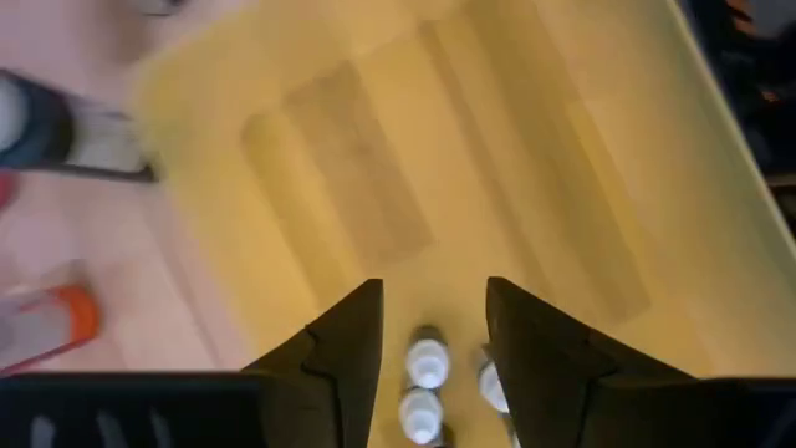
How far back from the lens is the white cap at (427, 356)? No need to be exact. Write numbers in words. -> Seven inches
